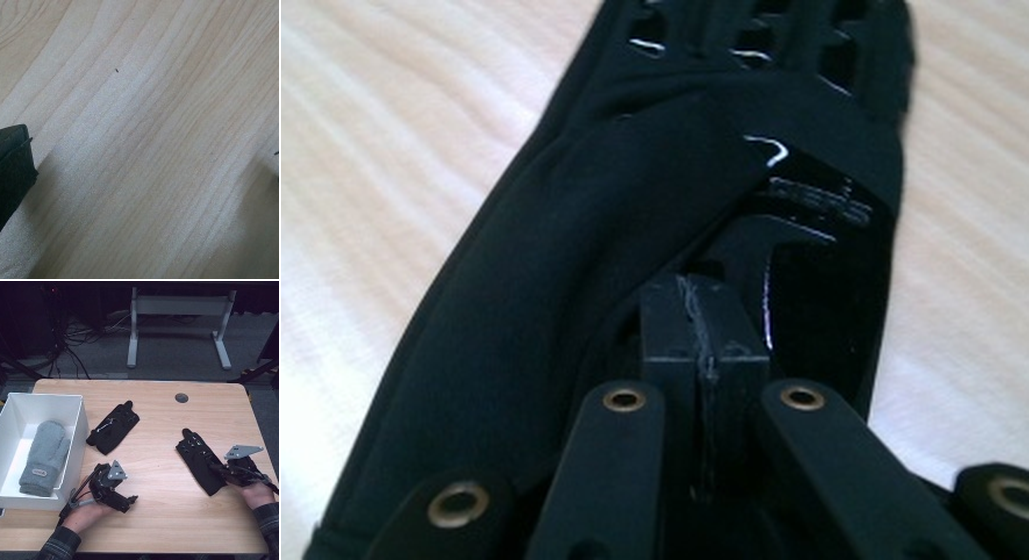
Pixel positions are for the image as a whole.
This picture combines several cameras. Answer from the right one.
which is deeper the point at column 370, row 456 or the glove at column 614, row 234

the glove at column 614, row 234

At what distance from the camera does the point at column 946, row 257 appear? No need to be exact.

135 millimeters

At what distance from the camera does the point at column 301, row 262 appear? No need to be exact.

125 millimeters

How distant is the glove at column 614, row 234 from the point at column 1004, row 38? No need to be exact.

158 millimeters

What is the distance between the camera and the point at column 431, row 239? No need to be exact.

130 millimeters

